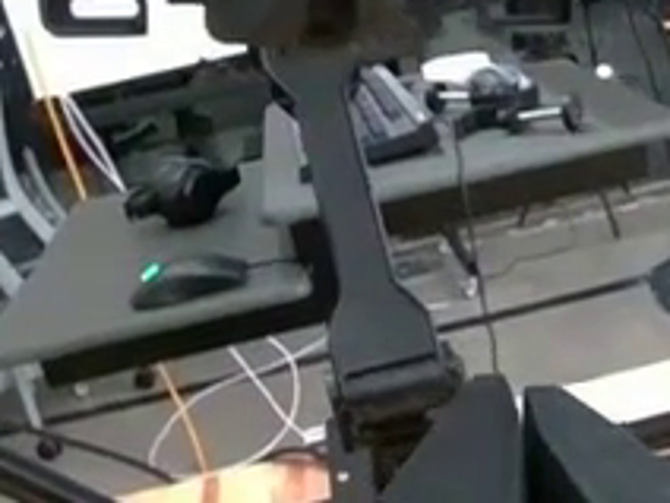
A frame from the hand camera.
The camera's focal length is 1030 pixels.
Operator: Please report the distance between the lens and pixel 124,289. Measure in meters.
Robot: ~1.198 meters
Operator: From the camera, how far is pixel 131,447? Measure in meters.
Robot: ~2.867 meters
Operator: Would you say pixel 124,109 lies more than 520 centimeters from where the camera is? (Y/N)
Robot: N
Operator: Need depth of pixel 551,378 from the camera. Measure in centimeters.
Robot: ~263.1 centimeters
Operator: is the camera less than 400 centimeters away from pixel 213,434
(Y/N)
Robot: Y
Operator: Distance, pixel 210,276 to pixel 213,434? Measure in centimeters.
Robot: ~177.6 centimeters
